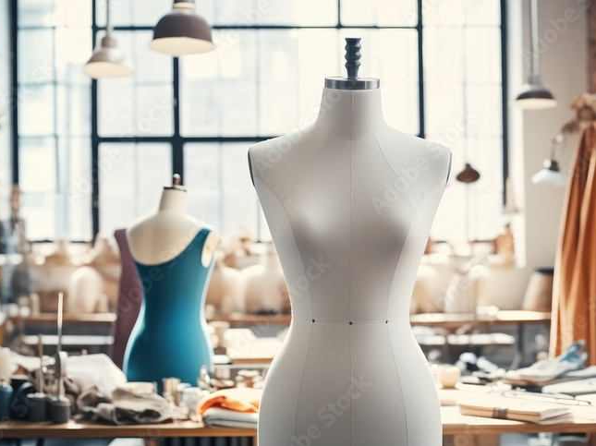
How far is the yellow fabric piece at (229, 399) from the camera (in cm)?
214.6
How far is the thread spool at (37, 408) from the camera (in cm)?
220.1
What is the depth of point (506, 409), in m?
2.13
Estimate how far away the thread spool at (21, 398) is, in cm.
220.7
